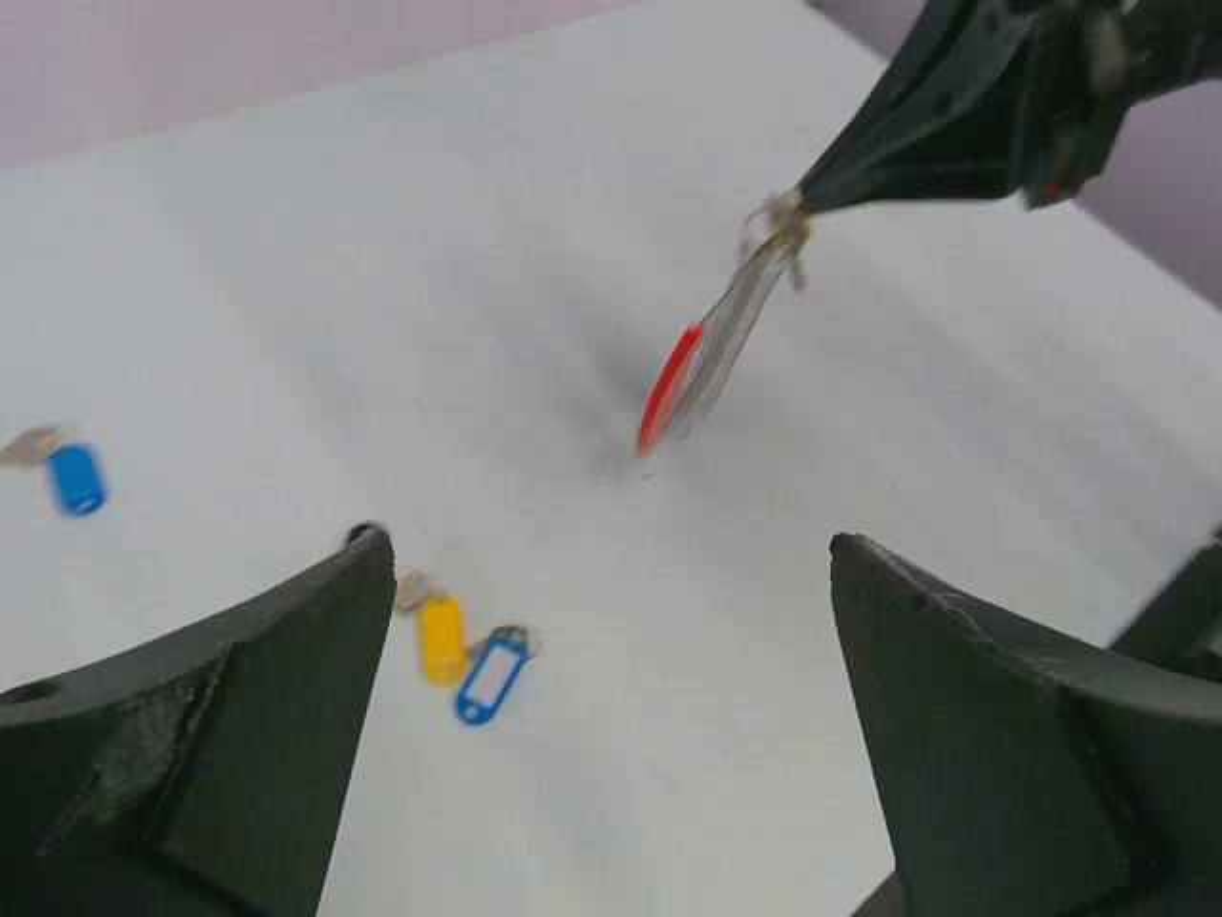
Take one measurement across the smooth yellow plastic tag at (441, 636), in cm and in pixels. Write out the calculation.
True span ≈ 4.5 cm
Opposite edges: (437, 597), (448, 685)
Span in pixels = √((448 − 437)² + (685 − 597)²) = 89 px
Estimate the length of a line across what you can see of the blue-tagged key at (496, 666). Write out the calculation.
True span ≈ 4.8 cm
Opposite edges: (466, 721), (514, 636)
Span in pixels = √((514 − 466)² + (721 − 636)²) = 98 px
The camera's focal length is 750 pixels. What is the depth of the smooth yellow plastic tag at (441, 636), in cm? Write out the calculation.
Depth = focal length × true span / span in pixels = 750 × 4.5 / 89 = 37.9 cm
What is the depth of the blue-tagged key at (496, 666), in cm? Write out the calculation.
Depth = focal length × true span / span in pixels = 750 × 4.8 / 98 = 36.7 cm
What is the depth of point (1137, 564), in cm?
48.3
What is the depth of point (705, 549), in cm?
44.4
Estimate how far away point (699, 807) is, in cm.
37.0
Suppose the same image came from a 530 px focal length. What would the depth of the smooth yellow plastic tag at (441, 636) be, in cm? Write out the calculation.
Depth = focal length × true span / span in pixels = 530 × 4.5 / 89 = 26.8 cm
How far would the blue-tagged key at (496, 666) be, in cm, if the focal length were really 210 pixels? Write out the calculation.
Depth = focal length × true span / span in pixels = 210 × 4.8 / 98 = 10.3 cm
